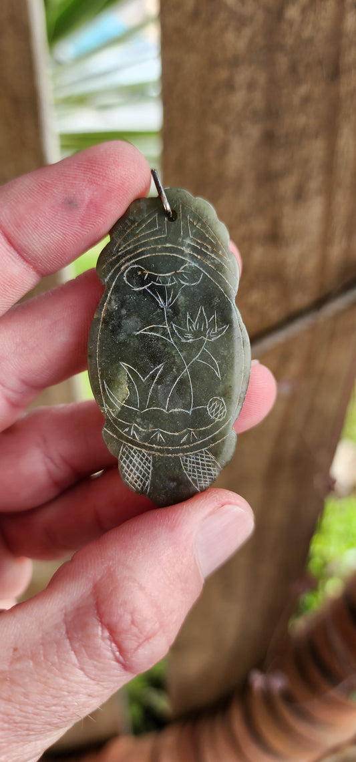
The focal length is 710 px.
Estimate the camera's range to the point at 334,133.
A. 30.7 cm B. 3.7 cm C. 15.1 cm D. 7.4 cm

C

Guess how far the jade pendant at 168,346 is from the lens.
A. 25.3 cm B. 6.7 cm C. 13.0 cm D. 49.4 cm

C

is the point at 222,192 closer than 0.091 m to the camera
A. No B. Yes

A

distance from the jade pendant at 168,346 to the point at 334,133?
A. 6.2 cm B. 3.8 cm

A

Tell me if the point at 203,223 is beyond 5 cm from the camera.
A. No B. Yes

B

